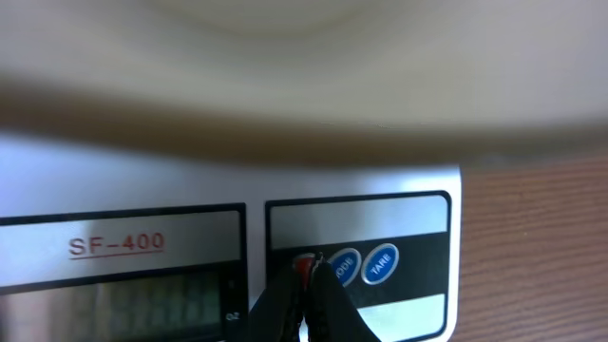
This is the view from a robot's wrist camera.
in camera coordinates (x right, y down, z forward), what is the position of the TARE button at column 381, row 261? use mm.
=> (25, 31, 105)
